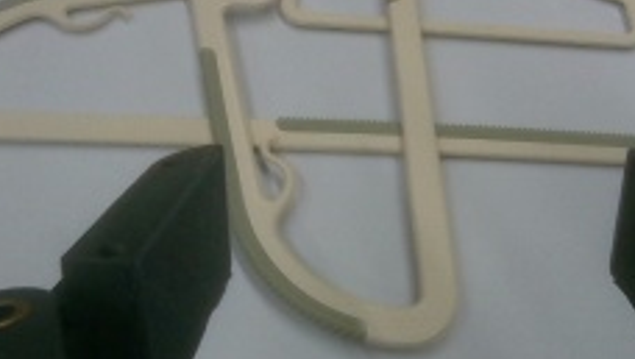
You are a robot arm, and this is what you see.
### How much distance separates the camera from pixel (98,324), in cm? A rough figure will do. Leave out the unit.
7

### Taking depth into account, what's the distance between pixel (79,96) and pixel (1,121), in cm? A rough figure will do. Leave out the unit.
3

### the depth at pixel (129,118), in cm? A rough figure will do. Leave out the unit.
22

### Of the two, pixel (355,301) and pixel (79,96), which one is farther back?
pixel (79,96)

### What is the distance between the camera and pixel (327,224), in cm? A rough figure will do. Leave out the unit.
21

